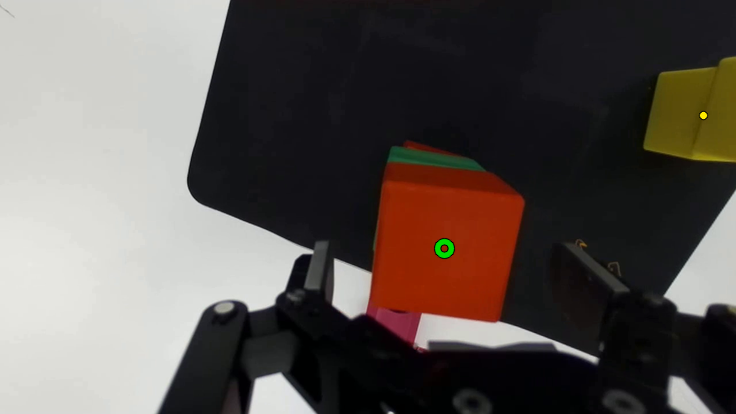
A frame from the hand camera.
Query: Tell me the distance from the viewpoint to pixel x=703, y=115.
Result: 21.6 cm
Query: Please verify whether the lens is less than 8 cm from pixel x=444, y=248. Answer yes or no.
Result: no
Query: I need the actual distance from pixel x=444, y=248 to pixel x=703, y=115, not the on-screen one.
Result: 18.5 cm
